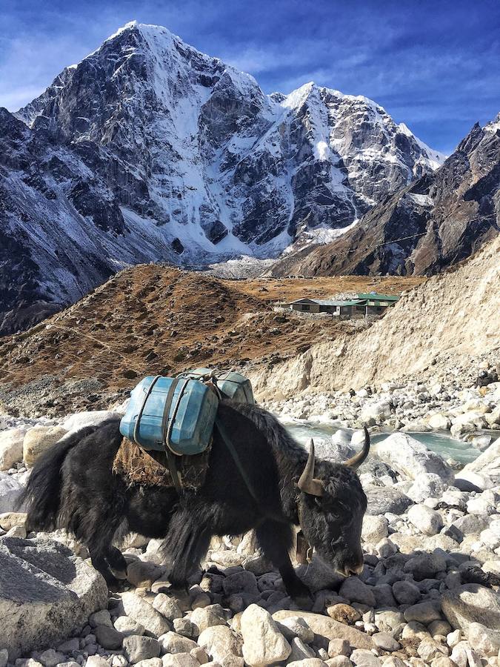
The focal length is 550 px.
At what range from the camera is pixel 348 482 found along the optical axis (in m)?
3.80

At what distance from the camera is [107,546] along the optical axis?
4.31m

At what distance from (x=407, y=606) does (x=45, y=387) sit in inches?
1091

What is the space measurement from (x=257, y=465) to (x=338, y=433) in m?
8.05

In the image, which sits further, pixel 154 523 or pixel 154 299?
pixel 154 299

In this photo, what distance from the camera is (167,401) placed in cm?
403

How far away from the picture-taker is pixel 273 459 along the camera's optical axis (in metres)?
4.11

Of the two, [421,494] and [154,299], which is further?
[154,299]

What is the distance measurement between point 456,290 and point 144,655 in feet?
65.6

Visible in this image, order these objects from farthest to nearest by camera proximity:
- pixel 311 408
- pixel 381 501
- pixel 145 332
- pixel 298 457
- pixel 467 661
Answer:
pixel 145 332
pixel 311 408
pixel 381 501
pixel 298 457
pixel 467 661

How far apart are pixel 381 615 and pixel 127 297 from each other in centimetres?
3731

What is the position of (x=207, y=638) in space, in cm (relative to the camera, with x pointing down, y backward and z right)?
(189, -340, -27)

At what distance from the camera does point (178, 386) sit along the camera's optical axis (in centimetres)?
411

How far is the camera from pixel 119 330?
3575 cm

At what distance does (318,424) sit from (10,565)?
13227mm

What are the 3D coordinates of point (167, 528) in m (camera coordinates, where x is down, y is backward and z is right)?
(1.49, -4.18, -0.63)

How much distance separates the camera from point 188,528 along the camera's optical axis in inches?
157

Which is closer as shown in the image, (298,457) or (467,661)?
(467,661)

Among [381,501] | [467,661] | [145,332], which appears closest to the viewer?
[467,661]

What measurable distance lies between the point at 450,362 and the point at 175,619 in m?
16.5

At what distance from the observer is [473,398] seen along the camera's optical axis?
14.4 metres

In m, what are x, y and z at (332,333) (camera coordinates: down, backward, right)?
(-0.02, -32.75, 4.90)

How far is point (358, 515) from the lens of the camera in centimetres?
375
